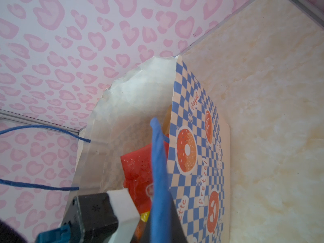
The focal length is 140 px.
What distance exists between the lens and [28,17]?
410 mm

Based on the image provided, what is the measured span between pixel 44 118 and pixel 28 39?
1.548 ft

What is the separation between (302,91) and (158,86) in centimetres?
32.1

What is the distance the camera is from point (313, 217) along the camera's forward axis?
9.39 inches

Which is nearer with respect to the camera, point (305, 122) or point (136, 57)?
point (305, 122)

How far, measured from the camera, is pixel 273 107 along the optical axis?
1.052ft

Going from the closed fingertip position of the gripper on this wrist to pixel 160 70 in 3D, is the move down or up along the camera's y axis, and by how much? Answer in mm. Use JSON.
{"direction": "up", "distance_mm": 125}

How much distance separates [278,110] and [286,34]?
196 millimetres

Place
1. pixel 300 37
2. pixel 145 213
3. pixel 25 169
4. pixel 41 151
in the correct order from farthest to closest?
pixel 41 151
pixel 25 169
pixel 300 37
pixel 145 213

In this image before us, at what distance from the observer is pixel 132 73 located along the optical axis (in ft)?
0.778

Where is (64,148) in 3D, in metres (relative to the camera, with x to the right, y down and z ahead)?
(-0.621, 0.163, 0.865)

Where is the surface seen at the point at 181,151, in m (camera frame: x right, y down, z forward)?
(0.020, 0.029, 0.141)

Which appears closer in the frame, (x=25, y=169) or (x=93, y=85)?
(x=93, y=85)

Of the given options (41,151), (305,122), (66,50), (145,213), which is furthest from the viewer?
(41,151)

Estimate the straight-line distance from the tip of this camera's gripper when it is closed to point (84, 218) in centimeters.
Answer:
6.2

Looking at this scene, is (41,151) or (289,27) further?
(41,151)

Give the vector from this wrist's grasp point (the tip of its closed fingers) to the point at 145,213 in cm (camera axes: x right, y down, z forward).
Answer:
(-2.4, 7.7, 10.6)

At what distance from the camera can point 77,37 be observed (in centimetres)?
47.3

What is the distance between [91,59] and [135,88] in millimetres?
415

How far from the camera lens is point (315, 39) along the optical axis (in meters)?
0.311

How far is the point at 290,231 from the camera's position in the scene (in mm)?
250

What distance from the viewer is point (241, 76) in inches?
15.19

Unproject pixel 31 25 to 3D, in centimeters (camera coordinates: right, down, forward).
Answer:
(-40.8, -28.3, 42.7)

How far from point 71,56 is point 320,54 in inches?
29.01

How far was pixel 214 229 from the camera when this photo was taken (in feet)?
0.679

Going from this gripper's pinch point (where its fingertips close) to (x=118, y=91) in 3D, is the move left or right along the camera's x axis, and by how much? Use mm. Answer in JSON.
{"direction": "left", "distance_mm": 83}

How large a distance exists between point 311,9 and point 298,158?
0.398 meters
